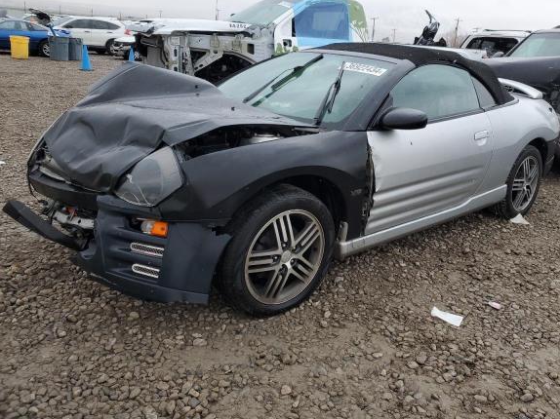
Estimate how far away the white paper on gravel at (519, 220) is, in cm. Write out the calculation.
Edges: (509, 220), (529, 223)
Real span ≈ 19.0 cm
Span in pixels = √((529 - 509)² + (223 - 220)²) = 20 px
Focal length ≈ 490 px
Distance = focal length × real span / span in pixels = 490 × 19.0 / 20 = 465.5 cm
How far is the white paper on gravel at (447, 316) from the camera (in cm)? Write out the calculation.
Edges: (430, 311), (462, 322)
Real span ≈ 19.8 cm
Span in pixels = √((462 - 430)² + (322 - 311)²) = 34 px
Distance = focal length × real span / span in pixels = 490 × 19.8 / 34 = 285.4 cm
